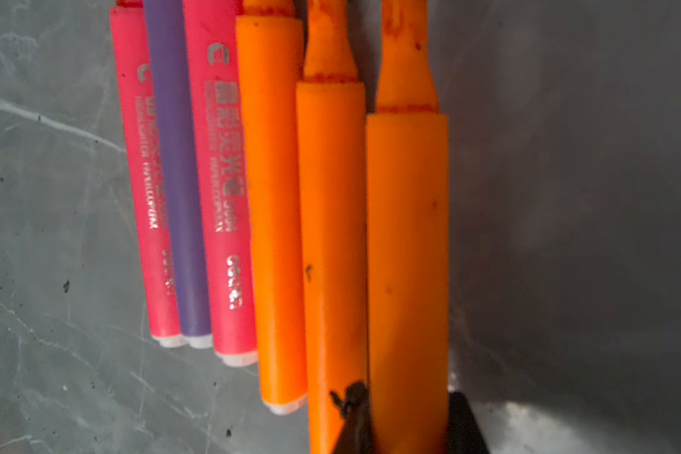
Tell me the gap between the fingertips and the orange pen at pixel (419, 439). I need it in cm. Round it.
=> Something like 3 centimeters.
